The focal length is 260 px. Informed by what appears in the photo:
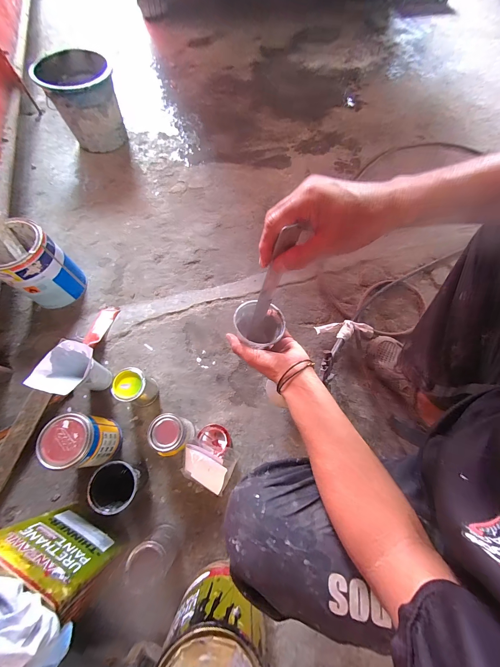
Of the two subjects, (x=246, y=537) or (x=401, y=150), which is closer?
(x=246, y=537)

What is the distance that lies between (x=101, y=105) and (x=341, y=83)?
1177 millimetres

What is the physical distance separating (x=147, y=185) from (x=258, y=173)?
45.0 centimetres

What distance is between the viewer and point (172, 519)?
57.1 cm

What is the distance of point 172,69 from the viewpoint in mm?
1402

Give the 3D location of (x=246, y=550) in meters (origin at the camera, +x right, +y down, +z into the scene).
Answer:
(-0.004, 0.246, 0.293)

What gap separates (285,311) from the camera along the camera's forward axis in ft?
2.538

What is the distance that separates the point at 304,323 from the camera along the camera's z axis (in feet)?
2.495

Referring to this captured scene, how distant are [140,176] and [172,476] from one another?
3.615 ft

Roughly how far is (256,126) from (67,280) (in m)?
1.039

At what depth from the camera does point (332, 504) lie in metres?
0.281

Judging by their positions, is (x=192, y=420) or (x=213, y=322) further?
(x=213, y=322)

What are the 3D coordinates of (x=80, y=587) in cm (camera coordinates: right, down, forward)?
(-25.2, 37.8, 38.4)

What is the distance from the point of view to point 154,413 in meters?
0.654

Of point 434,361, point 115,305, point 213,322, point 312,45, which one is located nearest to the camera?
point 434,361

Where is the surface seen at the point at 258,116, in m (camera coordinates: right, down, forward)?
(0.038, -0.998, 1.188)

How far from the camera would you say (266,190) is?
101.0 cm

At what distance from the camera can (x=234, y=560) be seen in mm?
299

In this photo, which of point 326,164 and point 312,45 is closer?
point 326,164

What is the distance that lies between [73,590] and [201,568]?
0.864ft

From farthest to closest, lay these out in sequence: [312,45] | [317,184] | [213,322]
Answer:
1. [312,45]
2. [213,322]
3. [317,184]

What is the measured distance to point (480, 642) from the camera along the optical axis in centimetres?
14.0

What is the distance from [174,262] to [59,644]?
857 mm
